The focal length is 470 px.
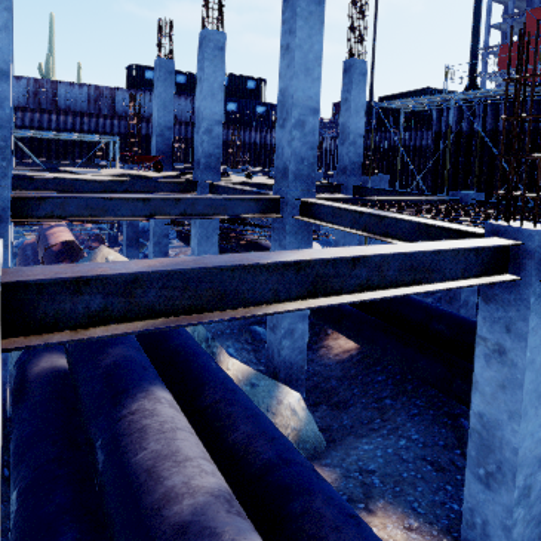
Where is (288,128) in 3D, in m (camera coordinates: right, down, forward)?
(0.34, -2.69, 8.57)

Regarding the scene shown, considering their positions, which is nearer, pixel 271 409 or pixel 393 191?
pixel 271 409

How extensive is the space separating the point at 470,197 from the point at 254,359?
716 cm

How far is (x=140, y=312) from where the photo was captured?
3.13 meters

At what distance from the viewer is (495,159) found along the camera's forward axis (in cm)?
1517

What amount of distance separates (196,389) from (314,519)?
8.56ft

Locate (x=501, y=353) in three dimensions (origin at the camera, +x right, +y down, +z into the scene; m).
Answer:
(2.43, 0.84, 4.98)

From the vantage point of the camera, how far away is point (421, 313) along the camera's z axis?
9297mm

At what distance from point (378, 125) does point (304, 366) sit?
2888 cm

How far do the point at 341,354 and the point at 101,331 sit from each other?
1063 cm

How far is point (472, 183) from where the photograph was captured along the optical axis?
16000 millimetres

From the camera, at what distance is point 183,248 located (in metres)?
25.7

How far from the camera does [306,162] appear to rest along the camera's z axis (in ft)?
28.8

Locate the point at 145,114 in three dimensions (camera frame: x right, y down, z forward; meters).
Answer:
(-9.97, -12.70, 37.65)

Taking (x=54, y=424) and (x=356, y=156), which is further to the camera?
(x=356, y=156)

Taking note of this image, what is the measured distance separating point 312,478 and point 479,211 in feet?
22.0

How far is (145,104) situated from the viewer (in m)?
37.4

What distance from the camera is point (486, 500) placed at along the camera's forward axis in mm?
5395

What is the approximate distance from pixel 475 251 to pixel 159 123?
48.7 ft

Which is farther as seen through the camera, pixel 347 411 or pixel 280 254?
pixel 347 411

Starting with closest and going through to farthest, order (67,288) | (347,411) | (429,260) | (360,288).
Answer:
(67,288) → (360,288) → (429,260) → (347,411)

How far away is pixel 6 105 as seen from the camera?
256 inches

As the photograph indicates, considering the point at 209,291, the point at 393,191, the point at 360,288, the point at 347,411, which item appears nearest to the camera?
the point at 209,291
